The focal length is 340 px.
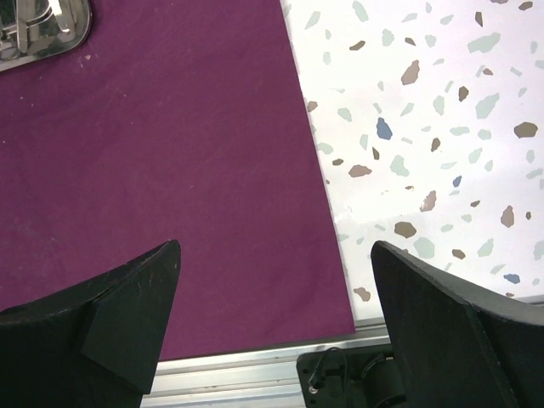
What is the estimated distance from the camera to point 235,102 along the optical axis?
0.317 metres

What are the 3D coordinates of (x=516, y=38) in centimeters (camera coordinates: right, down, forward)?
(20.0, -14.3, 27.8)

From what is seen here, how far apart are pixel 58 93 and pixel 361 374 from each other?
428 mm

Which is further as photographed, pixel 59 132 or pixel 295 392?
pixel 295 392

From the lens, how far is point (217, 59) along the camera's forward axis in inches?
12.23

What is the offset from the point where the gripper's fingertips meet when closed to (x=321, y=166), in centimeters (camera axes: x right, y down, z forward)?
(4.3, -5.9, 17.3)

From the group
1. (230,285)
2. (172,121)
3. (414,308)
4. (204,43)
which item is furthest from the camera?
(230,285)

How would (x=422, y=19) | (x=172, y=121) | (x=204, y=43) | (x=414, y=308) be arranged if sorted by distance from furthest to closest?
(x=172, y=121)
(x=204, y=43)
(x=422, y=19)
(x=414, y=308)

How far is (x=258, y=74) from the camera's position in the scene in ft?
1.014

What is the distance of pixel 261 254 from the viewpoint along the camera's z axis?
1.145 ft

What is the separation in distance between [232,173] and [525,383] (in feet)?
0.969

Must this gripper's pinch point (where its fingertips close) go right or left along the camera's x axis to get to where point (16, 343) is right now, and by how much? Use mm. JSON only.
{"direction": "left", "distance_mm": 44}

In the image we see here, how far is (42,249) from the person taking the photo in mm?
381

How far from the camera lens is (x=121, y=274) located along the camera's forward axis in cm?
10.4

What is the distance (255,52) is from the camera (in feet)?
1.001

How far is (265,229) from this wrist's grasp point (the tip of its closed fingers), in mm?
194

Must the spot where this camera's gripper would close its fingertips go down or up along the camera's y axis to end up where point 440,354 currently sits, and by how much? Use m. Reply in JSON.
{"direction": "down", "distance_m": 0.021}

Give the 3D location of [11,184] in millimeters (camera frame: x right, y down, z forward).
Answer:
(-297, -28, 367)

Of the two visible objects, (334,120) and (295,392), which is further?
(295,392)

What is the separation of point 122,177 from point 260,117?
15.9 cm

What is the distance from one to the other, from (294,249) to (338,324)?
0.314ft

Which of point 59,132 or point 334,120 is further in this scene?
point 59,132

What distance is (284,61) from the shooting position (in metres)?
0.304

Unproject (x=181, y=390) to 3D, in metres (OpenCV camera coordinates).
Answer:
(-0.118, 0.220, 0.403)

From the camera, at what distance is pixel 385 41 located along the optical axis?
29.1 cm

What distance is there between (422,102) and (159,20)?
25.4 centimetres

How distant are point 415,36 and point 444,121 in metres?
0.078
